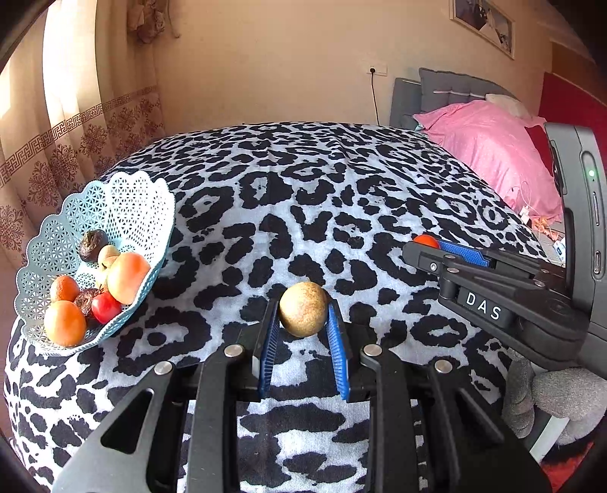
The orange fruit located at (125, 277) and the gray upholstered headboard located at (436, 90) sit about 190 cm from each other.
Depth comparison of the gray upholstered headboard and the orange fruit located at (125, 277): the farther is the gray upholstered headboard.
